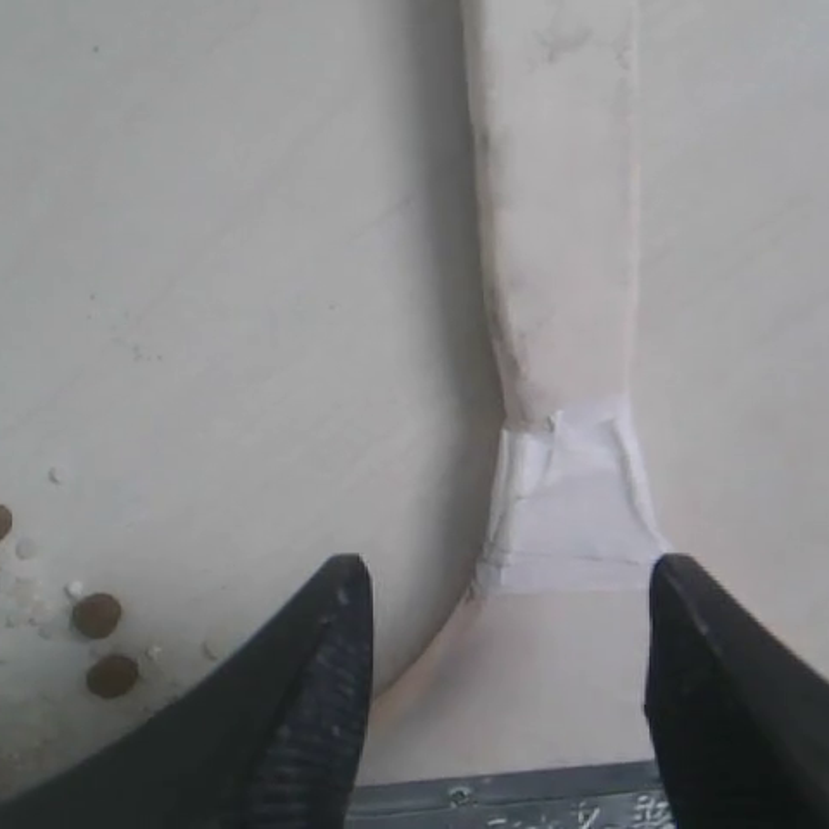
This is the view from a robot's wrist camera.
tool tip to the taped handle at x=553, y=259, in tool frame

Right: 6 millimetres, then up: 45 millimetres, then forward: 32 millimetres

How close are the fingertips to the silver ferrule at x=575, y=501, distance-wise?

29 millimetres

